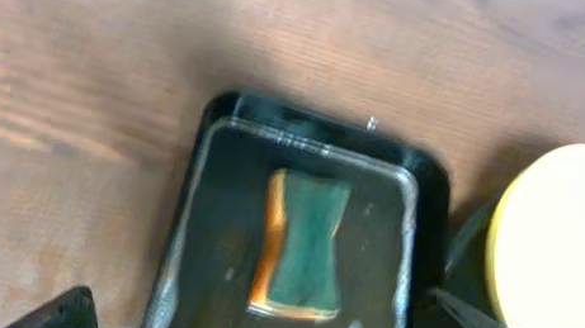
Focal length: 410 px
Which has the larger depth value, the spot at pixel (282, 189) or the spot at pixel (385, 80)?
spot at pixel (385, 80)
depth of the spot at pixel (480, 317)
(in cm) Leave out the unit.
7.9
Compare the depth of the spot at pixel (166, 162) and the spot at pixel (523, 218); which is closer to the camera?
spot at pixel (166, 162)
